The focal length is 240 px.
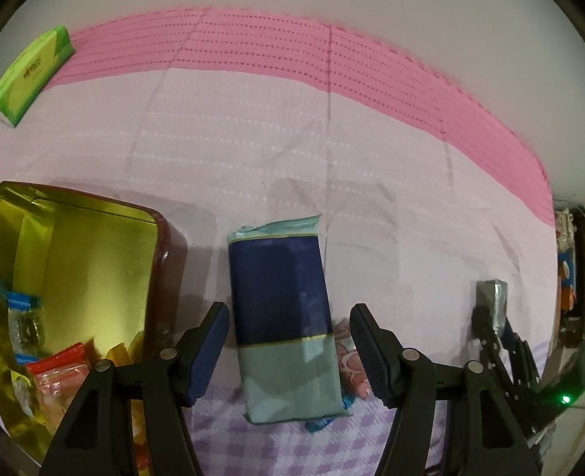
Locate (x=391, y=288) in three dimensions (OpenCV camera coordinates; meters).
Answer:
(0.077, 0.039, 0.172)

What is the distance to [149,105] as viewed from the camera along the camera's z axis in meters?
0.154

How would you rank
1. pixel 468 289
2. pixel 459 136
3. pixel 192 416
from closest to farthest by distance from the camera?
1. pixel 192 416
2. pixel 468 289
3. pixel 459 136

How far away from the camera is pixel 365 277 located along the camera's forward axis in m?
0.169

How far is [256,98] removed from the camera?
176 millimetres

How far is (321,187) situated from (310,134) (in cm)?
4.7

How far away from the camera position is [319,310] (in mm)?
129

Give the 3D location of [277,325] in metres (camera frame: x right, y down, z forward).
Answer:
(-0.008, 0.047, 0.125)

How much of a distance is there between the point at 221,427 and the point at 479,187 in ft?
1.181

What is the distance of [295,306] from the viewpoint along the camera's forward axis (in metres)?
0.129

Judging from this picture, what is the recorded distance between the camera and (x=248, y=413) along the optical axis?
0.107 metres

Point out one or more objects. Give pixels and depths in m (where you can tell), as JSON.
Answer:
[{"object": "small blue wrapper", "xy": [319, 423], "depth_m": 0.123}, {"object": "pink cloth", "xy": [364, 167], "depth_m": 0.186}, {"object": "gold tin", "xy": [73, 277]}, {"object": "pink-patterned sweet", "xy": [352, 362], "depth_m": 0.128}]

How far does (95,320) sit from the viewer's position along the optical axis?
4.61 inches

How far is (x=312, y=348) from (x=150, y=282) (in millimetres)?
90

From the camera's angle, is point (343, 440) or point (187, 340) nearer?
point (187, 340)

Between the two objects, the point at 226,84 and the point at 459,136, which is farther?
the point at 459,136

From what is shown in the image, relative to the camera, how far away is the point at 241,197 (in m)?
0.158

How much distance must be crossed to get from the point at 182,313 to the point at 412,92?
326 mm
